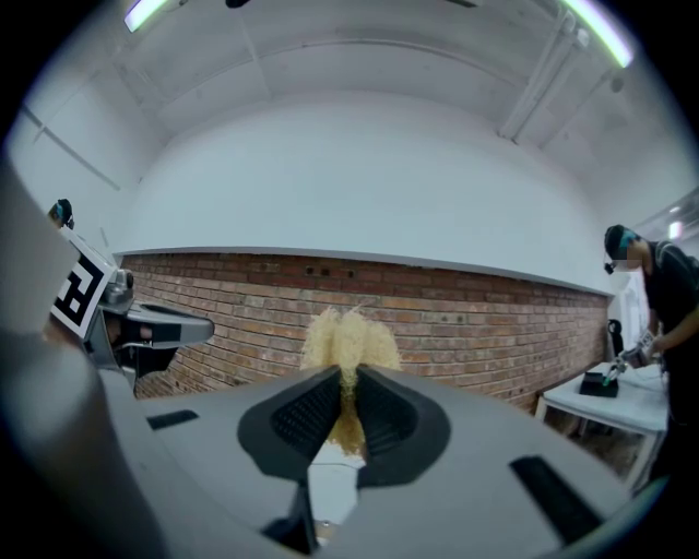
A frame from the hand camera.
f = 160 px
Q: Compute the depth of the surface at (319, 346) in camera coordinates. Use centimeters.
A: 12.3 cm.
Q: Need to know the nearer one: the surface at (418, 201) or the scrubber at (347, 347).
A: The scrubber at (347, 347).
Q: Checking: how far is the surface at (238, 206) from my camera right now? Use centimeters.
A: 69.5 cm.
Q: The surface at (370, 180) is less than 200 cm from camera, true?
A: Yes.
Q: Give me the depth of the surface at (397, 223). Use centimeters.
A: 65.1 cm.
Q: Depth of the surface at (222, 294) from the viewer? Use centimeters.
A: 73.9 cm.
